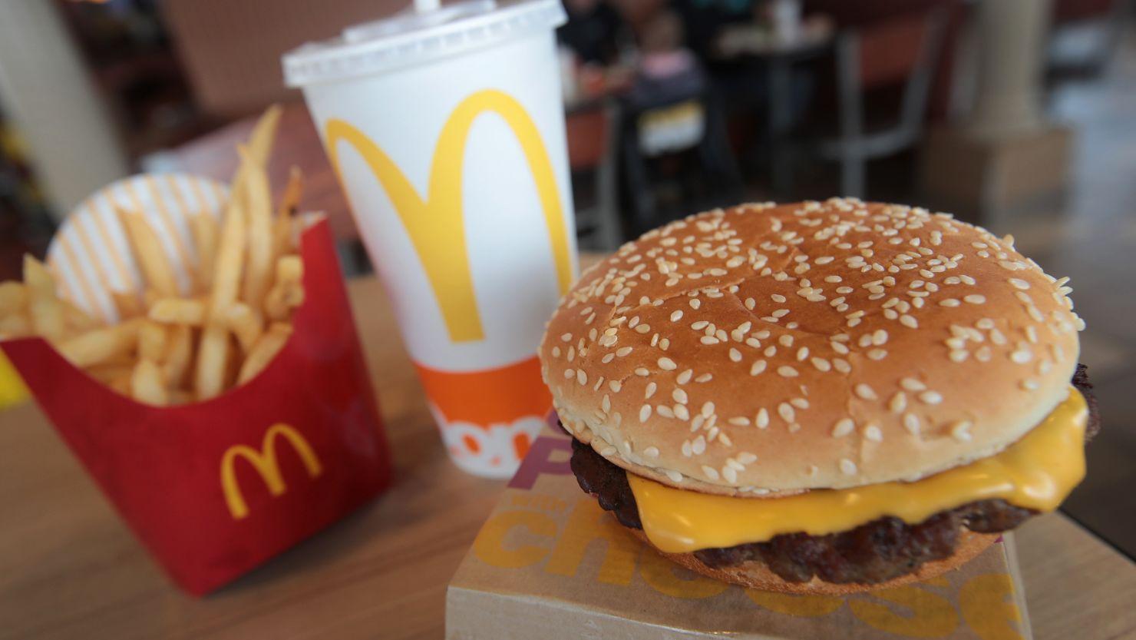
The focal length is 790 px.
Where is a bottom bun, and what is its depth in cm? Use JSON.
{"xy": [819, 587], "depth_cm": 15.9}
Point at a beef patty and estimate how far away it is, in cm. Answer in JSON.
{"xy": [844, 547], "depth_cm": 14.9}
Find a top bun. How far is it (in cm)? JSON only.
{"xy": [808, 349], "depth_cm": 15.1}
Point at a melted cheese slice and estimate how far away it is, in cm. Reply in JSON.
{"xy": [856, 506], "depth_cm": 14.7}
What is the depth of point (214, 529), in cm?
20.2
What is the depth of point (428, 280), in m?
0.21
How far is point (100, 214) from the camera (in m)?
0.23
